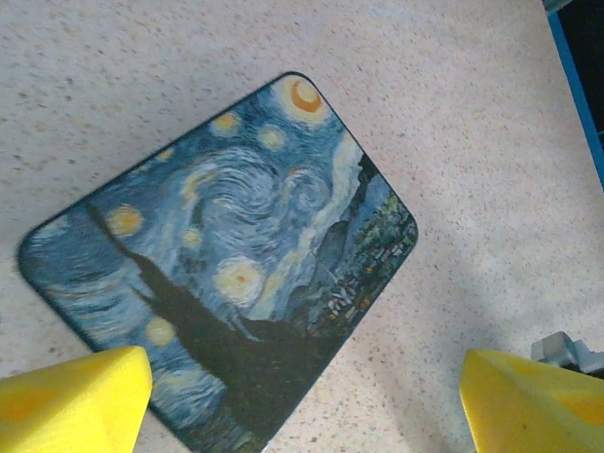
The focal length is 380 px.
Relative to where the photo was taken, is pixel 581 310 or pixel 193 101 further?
pixel 581 310

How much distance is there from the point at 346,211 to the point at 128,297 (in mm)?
119

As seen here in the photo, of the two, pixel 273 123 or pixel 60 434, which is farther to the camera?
pixel 273 123

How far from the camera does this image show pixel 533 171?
0.473 m

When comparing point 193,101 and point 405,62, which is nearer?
point 193,101

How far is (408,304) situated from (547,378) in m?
0.251

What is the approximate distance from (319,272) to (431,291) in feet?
0.584

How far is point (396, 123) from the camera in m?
0.367

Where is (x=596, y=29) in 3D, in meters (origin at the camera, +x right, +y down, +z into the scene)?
(0.484, -0.323, 0.623)

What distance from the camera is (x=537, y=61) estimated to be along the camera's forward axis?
21.85 inches

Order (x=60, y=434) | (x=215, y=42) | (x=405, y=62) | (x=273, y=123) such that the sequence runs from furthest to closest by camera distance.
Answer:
(x=405, y=62) → (x=215, y=42) → (x=273, y=123) → (x=60, y=434)

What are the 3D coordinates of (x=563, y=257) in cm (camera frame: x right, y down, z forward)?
(31.8, 3.8, 45.8)

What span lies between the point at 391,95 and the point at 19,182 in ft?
1.026

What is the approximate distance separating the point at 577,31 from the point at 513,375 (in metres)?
0.799

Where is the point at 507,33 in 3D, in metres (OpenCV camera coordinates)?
(0.288, -0.271, 0.530)

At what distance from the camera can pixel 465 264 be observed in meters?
0.366

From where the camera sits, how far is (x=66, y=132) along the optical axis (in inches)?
8.70

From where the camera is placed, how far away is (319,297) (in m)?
0.192

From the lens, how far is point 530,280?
1.356 feet

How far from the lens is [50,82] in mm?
223

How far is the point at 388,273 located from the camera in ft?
0.716

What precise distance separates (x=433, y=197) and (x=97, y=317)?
0.310m

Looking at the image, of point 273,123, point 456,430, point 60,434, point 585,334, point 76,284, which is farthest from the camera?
point 585,334
